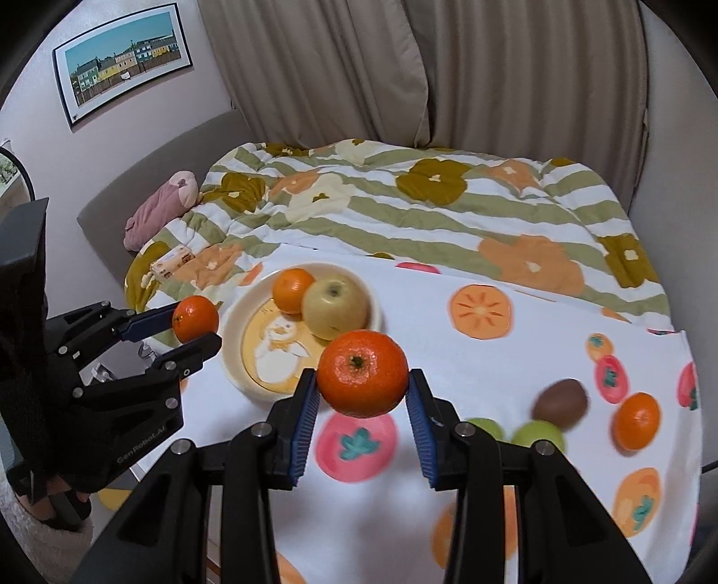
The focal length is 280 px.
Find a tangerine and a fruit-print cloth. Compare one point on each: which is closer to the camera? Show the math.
Tangerine: at (362, 369), depth ≈ 10.4 cm
Fruit-print cloth: at (367, 528), depth ≈ 18.4 cm
Compare the depths: 10.4 < 18.4
Closer: tangerine
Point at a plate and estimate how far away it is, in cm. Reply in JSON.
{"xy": [268, 347], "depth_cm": 32.2}
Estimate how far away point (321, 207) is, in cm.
86.3
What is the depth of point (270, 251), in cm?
80.9
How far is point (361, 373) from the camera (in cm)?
10.4
